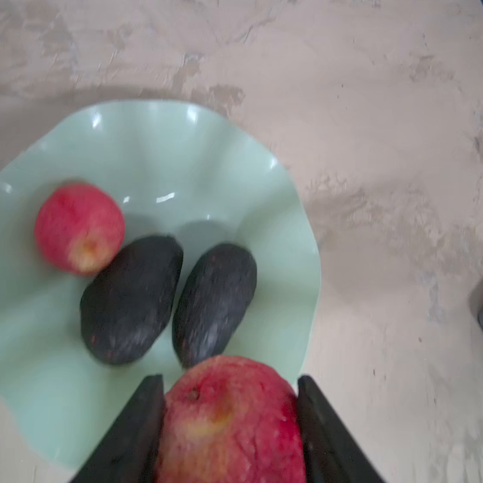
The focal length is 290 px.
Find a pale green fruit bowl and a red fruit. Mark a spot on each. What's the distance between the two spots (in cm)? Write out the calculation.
Pale green fruit bowl: at (198, 184), depth ≈ 25.5 cm
Red fruit: at (230, 441), depth ≈ 7.8 cm
Difference in the image plane ≈ 9.1 cm
Depth difference = 25.5 - 7.8 = 17.7 cm
Straight-line distance = √(difference in the image plane² + depth difference²) = √(9.1² + 17.7²) = 19.9 cm
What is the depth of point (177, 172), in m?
0.25
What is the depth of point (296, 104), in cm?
33.1
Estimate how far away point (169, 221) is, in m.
0.26
